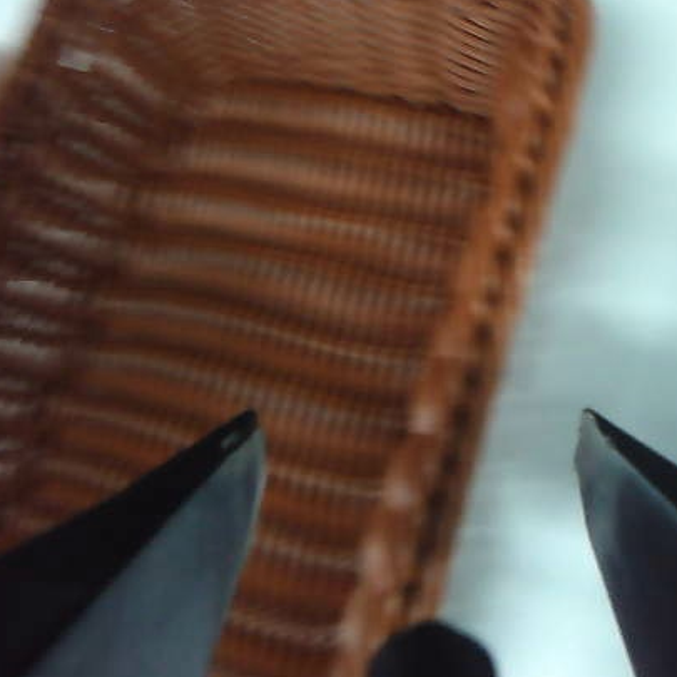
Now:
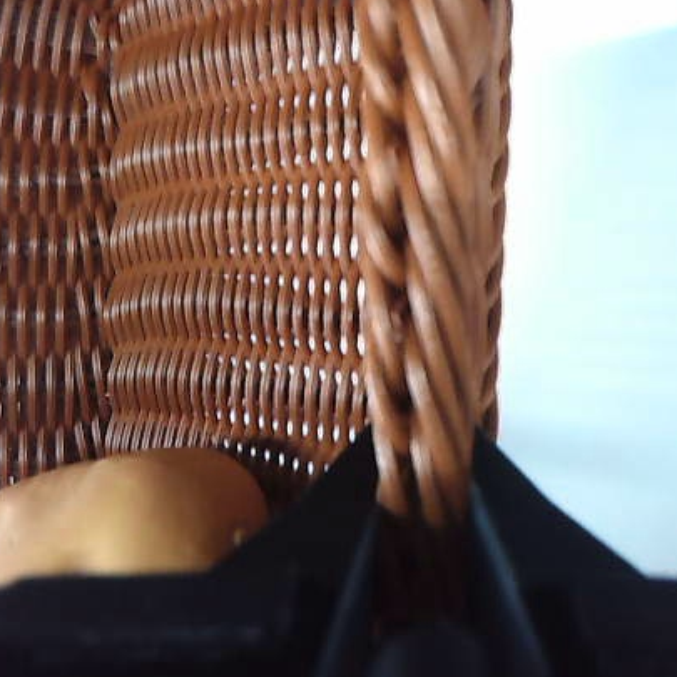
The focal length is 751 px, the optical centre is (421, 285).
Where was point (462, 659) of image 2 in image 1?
on the gripper
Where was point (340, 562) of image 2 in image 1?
on the gripper
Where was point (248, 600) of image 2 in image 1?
on the gripper
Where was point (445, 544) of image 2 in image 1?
on the gripper
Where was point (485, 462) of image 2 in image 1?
on the gripper
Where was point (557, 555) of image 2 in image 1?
on the gripper
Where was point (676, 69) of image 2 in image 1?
out of view
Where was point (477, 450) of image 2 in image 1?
on the gripper
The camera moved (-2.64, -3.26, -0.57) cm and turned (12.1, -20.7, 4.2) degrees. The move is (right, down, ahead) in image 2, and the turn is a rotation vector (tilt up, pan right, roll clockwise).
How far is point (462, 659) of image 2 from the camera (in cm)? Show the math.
Same point in image 1: it moves with the camera, so can't triangulate
Depth ≈ 8.5 cm
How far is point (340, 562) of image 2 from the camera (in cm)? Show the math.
Same point in image 1: it moves with the camera, so can't triangulate
Depth ≈ 8.1 cm
